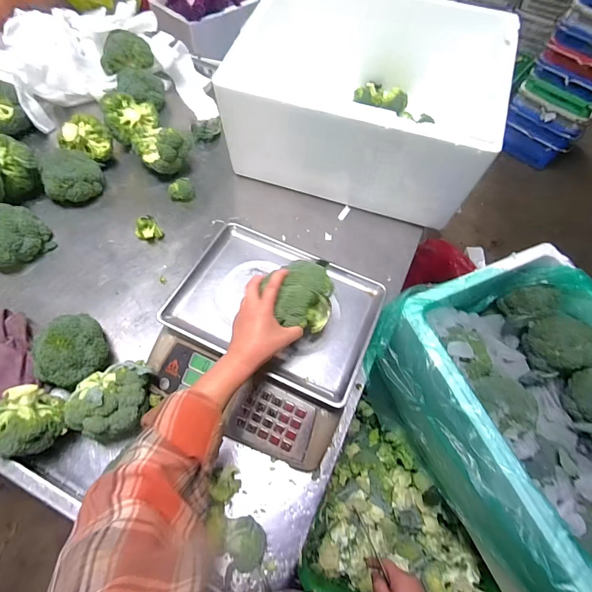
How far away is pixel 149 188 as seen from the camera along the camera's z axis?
862 mm

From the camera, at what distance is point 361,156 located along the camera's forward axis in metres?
0.70

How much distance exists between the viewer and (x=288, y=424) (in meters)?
0.54

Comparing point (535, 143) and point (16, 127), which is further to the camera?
point (535, 143)

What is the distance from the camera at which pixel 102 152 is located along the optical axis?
2.788ft

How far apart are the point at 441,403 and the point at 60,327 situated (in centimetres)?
66.4

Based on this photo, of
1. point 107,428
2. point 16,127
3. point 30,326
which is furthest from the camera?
point 16,127

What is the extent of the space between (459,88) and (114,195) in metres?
0.86

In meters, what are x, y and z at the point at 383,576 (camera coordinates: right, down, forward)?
(0.131, 0.417, 0.500)

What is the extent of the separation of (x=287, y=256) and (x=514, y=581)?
69.9cm

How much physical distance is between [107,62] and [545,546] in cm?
144.2

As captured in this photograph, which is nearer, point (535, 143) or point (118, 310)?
point (118, 310)

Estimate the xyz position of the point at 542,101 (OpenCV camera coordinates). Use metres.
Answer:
(1.297, -1.025, 1.769)

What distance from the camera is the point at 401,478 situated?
83.2 centimetres

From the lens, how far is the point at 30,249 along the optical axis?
0.71 metres

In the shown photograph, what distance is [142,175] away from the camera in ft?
2.90

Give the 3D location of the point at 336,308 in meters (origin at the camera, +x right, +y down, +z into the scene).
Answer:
(0.072, 0.023, 0.601)

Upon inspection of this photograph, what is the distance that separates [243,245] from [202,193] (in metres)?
0.29

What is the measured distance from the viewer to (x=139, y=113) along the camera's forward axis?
34.60 inches

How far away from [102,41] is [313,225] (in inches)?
32.36

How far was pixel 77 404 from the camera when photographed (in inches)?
19.75

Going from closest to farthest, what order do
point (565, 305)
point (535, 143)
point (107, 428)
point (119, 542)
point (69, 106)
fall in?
1. point (119, 542)
2. point (107, 428)
3. point (565, 305)
4. point (69, 106)
5. point (535, 143)
